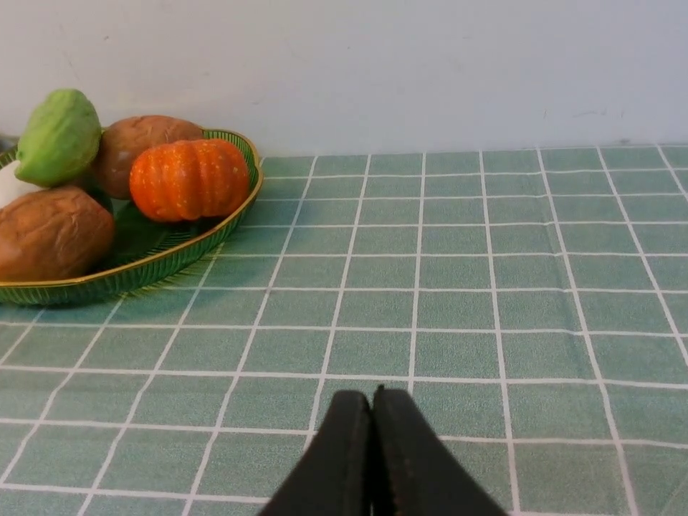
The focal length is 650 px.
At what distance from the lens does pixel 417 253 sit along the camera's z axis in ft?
1.517

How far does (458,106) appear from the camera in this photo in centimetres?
57.8

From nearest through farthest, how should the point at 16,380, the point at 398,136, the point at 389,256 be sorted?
1. the point at 16,380
2. the point at 389,256
3. the point at 398,136

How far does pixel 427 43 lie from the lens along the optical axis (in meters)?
0.546

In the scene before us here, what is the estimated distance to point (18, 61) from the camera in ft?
1.960

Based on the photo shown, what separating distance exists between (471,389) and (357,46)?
330mm

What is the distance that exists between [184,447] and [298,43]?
36.3cm

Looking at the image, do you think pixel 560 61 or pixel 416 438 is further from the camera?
pixel 560 61

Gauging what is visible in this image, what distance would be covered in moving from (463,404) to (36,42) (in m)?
0.494

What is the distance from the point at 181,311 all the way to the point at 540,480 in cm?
24.4

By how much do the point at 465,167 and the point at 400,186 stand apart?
0.209ft

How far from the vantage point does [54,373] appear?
0.384 meters

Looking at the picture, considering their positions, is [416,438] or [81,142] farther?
[81,142]

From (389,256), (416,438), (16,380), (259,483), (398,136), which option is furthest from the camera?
(398,136)

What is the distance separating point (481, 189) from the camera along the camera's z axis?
534 millimetres

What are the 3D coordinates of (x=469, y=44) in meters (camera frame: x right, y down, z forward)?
(0.104, -0.177, 0.543)

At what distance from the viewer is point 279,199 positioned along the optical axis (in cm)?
54.8

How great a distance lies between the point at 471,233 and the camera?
0.479 metres

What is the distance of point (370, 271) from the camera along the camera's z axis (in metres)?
0.449

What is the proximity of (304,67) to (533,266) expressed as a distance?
0.271 meters

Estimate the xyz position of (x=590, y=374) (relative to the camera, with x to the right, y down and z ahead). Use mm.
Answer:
(132, 62, 347)

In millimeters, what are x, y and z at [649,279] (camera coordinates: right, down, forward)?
(194, 14, 413)

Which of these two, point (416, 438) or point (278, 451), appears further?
point (278, 451)
